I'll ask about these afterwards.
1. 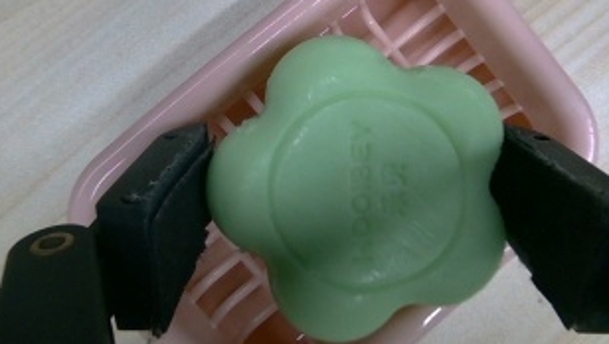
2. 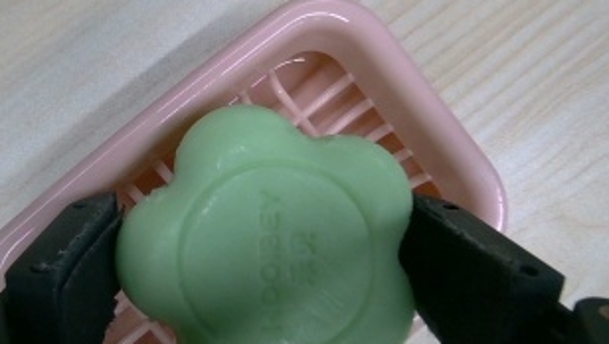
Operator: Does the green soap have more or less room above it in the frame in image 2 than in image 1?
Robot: More.
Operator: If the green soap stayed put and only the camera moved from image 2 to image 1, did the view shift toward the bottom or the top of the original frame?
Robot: The bottom.
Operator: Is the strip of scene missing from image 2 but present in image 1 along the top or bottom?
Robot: Bottom.
